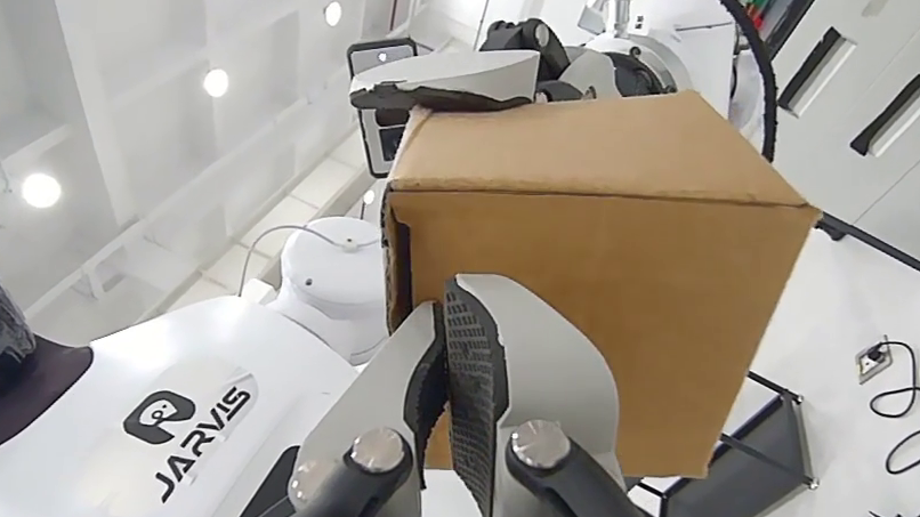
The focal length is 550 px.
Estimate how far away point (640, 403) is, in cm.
13.7
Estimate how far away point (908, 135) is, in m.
0.763
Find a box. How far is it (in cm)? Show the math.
Location: (604, 268)
Edge pixels: (396, 164), (765, 329)
Size in the image = √((765 - 396)² + (329 - 164)²) = 404 px
Real size ≈ 9.2 cm
Distance from the camera = focal length · real size / size in the image = 550 · 9.2 / 404 = 12.5 cm
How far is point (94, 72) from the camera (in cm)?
386.0
